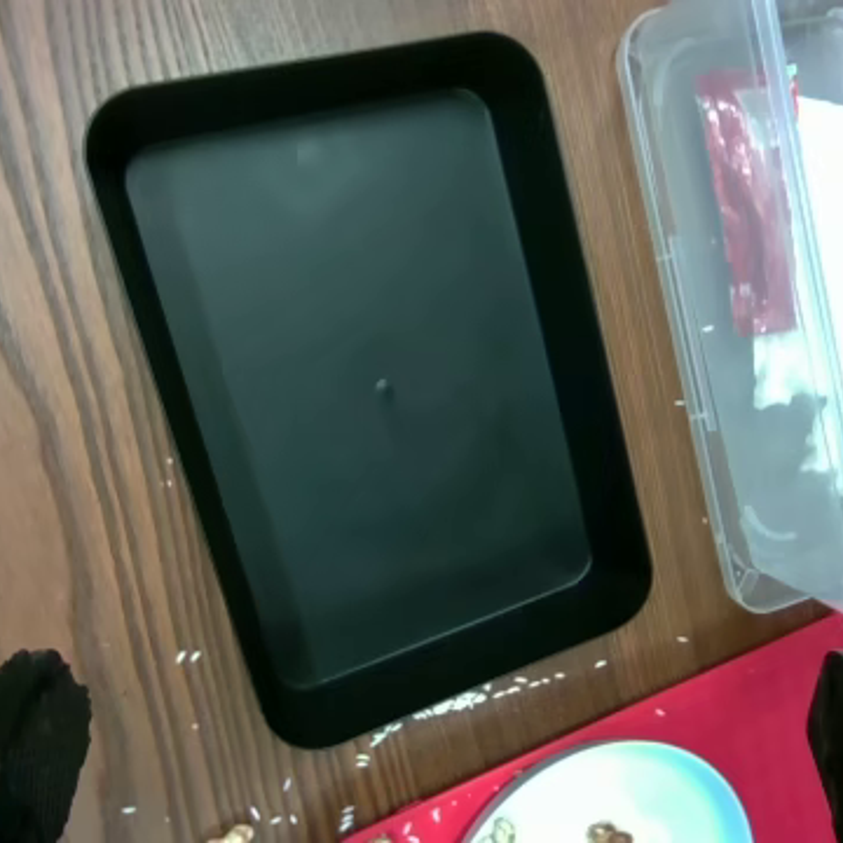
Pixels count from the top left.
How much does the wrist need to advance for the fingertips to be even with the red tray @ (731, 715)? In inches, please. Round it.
Approximately 9 in.
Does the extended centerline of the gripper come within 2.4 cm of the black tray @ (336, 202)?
No.
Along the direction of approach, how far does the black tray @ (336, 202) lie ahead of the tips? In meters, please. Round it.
Approximately 0.28 m.
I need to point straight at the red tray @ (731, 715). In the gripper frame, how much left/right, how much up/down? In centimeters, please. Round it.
16 cm right / 26 cm down.
